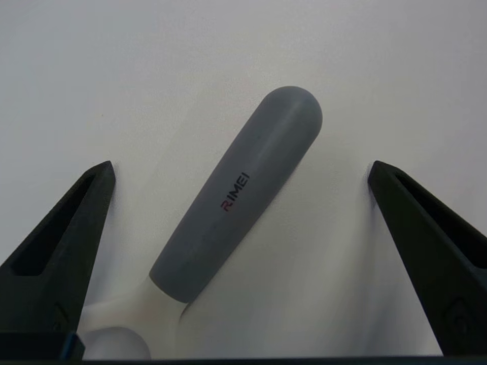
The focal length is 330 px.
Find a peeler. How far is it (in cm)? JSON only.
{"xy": [242, 192], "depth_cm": 11.2}
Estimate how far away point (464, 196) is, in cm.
13.5
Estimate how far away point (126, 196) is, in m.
0.134
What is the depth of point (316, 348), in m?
0.126
